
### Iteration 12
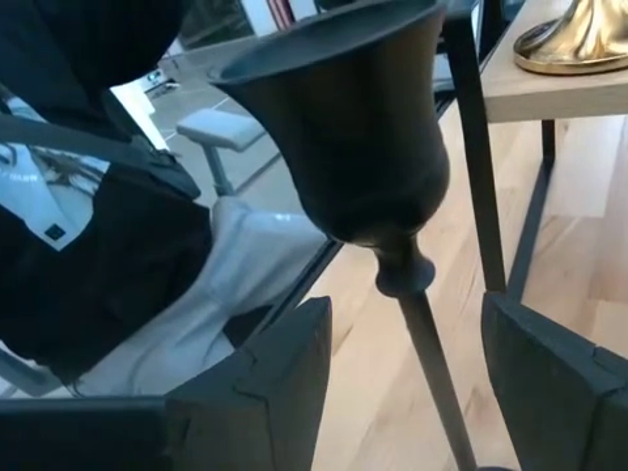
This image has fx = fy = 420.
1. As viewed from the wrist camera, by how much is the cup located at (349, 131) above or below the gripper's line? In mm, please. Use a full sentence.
Seen from the wrist camera, the cup located at (349, 131) sits off the gripper axis vertically, at 47 mm up.
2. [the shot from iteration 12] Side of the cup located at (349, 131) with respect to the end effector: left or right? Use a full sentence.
Compared with the jaws, the cup located at (349, 131) is off to the left.

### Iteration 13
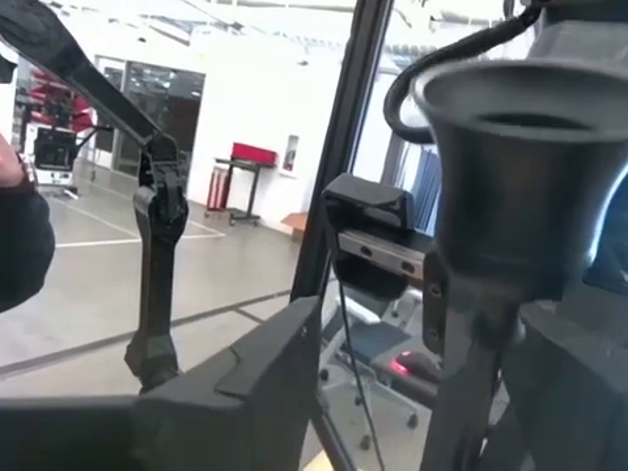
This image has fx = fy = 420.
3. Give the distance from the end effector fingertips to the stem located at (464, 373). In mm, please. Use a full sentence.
From the fingertips, the distance to the stem located at (464, 373) comes to 26 mm.
